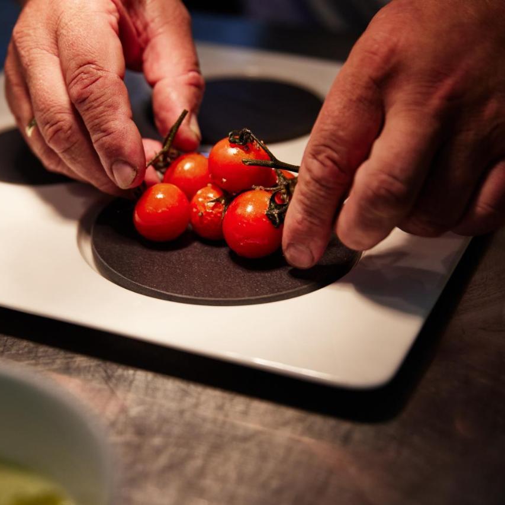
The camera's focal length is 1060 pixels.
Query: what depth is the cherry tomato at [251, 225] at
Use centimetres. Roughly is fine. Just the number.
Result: 39
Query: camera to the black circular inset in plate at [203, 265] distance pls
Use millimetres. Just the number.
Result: 402
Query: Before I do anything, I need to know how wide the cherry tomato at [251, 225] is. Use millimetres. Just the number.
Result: 25
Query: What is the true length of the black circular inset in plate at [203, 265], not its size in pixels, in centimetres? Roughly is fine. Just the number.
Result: 10
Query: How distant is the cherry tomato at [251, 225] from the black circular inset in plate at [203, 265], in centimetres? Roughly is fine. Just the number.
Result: 3
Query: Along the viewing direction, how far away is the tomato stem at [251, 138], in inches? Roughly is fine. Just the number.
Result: 16
